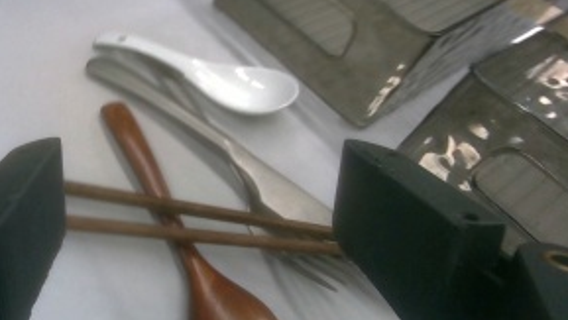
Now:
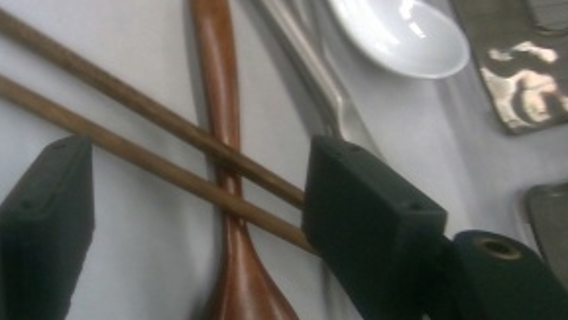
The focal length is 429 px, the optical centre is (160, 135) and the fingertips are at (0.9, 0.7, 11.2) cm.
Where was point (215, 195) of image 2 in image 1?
[163, 232]
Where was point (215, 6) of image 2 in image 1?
[122, 116]
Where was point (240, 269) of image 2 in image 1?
[201, 278]
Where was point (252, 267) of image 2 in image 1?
[209, 274]
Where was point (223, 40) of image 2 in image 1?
[135, 134]
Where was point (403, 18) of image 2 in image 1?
[245, 80]
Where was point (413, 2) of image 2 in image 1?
[245, 69]
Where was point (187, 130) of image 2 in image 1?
[128, 197]
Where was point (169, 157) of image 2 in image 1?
[119, 218]
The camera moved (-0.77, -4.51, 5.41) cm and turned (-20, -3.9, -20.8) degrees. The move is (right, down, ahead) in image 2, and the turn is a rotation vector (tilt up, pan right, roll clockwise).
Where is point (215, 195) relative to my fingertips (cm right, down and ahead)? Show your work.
Same point in image 1: (163, 232)
Lens distortion: small
With the camera's turn undone = (163, 232) rotated by (20, 3.9, 20.8) degrees = (184, 84)
Disparity in y = 84 - 195 = -111 px
Pixels from centre = 84 - 135 = -51 px
Depth = (focal length · move down - pixels from centre · move ahead) / disparity = (429 · (-4.51) - (-51) · 5.41) / (-111) = (-1934.79 - (-275.91)) / (-111) = -1658.88 / (-111) = 14.9 cm
Right of the camera = (x - centre x) · depth / focal length = (215 - 160) · 14.9 / 429 = 1.9 cm
Down from the camera = (y - centre y) · depth / focal length = (195 - 135) · 14.9 / 429 = 2.1 cm
Offset = (right, down, depth) - fingertips = (1.9, 2.1, 14.9) - (0.9, 0.7, 11.2) = (1.0, 1.4, 3.7) cm
Between the fingers? no
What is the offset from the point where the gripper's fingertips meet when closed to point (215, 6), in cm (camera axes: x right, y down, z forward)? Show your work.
Same point in image 1: (122, 116)
Lens distortion: small
With the camera's turn undone = (122, 116) rotated by (20, 3.9, 20.8) degrees = (188, -48)
Disparity in y = -48 - 6 = -54 px
Pixels from centre = -48 - 135 = -183 px
Depth = (focal length · move down - pixels from centre · move ahead) / disparity = (429 · (-4.51) - (-183) · 5.41) / (-54) = (-1934.79 - (-990.03)) / (-54) = -944.76 / (-54) = 17.5 cm
Right of the camera = (x - centre x) · depth / focal length = (215 - 160) · 17.5 / 429 = 2.2 cm
Down from the camera = (y - centre y) · depth / focal length = (6 - 135) · 17.5 / 429 = -5.3 cm
Offset = (right, down, depth) - fingertips = (2.2, -5.3, 17.5) - (0.9, 0.7, 11.2) = (1.3, -6.0, 6.3) cm
Between the fingers? no
